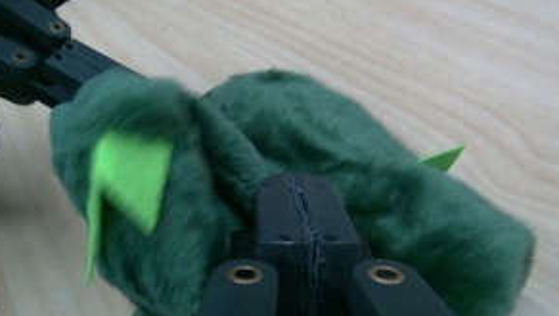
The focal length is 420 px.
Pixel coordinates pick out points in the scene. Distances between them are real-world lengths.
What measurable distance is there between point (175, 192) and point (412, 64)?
0.198 meters

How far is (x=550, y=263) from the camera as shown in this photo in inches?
6.51

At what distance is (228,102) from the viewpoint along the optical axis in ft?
0.610

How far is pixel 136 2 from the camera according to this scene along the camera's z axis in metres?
0.403

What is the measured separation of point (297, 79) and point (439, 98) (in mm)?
90

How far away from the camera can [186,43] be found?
1.094 feet

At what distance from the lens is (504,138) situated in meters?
0.207

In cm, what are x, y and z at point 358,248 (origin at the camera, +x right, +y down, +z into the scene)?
(1.5, 1.7, 7.8)

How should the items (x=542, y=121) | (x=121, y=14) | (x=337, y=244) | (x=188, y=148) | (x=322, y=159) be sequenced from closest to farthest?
(x=337, y=244), (x=188, y=148), (x=322, y=159), (x=542, y=121), (x=121, y=14)

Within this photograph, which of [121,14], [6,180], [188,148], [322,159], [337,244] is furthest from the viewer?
[121,14]

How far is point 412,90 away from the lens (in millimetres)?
242

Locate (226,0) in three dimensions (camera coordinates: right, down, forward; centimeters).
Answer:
(-4.5, -13.4, 36.0)

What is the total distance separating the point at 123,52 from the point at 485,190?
11.58 inches

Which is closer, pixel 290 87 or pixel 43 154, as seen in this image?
pixel 290 87

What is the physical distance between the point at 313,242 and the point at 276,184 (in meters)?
0.027

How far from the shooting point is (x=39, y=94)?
14.3cm

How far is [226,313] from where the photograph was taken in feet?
0.192

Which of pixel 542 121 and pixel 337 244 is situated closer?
pixel 337 244

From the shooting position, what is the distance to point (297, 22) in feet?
1.032

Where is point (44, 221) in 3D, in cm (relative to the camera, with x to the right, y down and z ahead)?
(-14.3, 3.8, 24.4)

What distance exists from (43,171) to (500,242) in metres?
0.276

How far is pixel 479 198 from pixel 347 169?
0.127 feet

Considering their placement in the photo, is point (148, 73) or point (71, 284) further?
point (148, 73)
